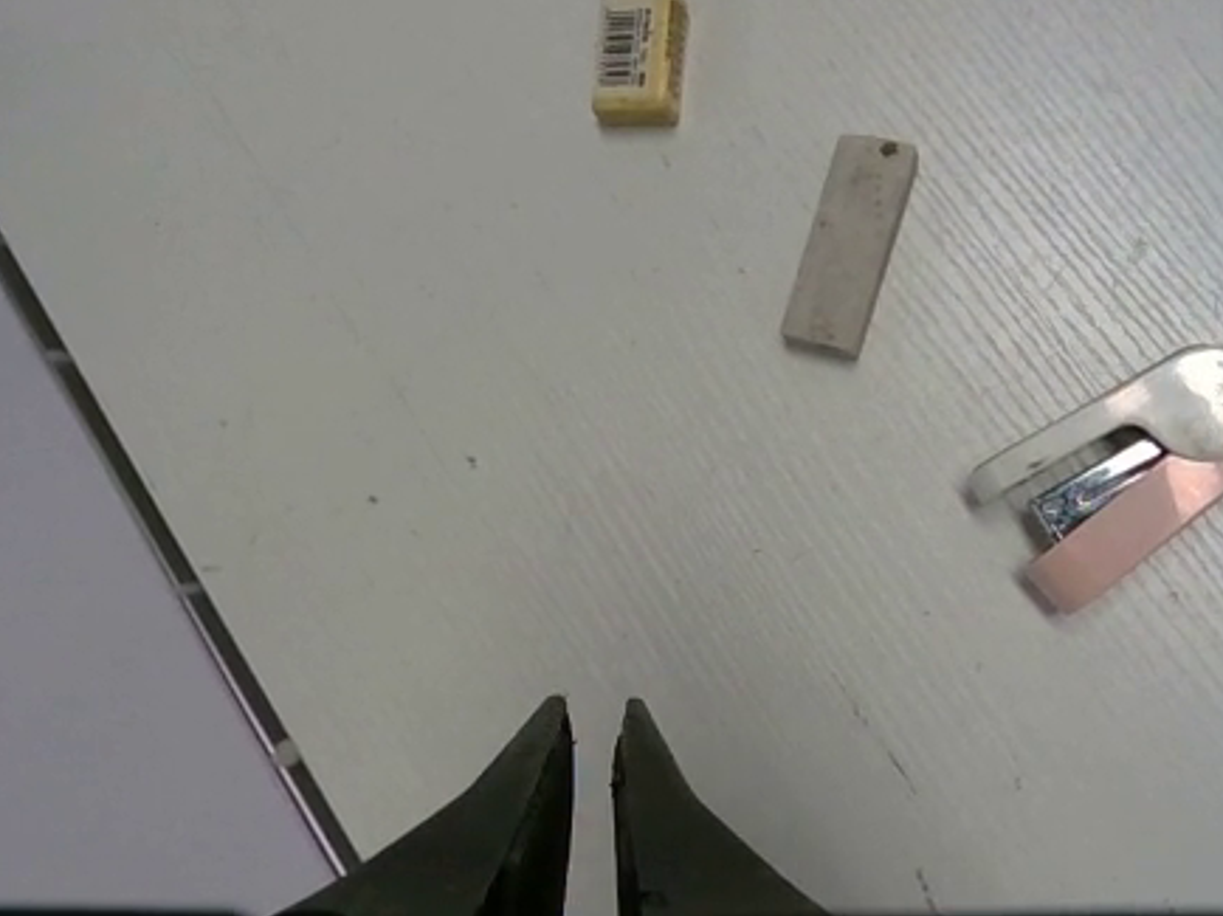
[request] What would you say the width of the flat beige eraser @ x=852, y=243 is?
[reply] 2.2 cm.
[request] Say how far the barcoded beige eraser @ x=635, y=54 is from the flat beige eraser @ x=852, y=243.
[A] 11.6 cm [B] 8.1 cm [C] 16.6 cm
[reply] [B]
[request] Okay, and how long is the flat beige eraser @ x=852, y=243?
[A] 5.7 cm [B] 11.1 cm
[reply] [A]
